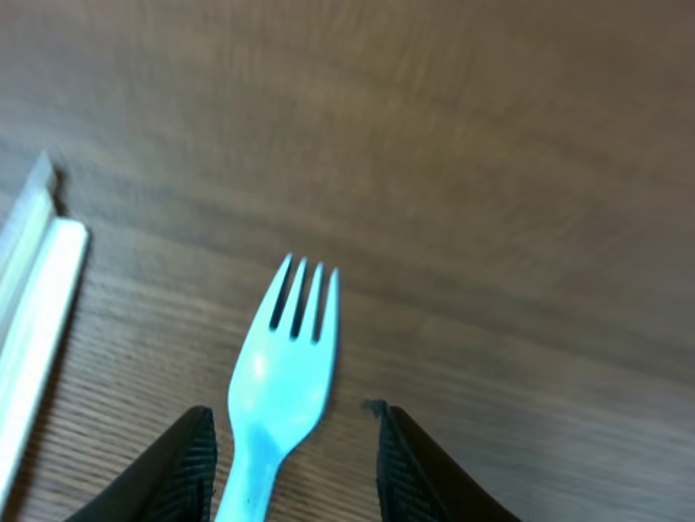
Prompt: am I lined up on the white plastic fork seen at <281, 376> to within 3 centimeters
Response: Yes

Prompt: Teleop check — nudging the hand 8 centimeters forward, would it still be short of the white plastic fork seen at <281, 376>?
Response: No

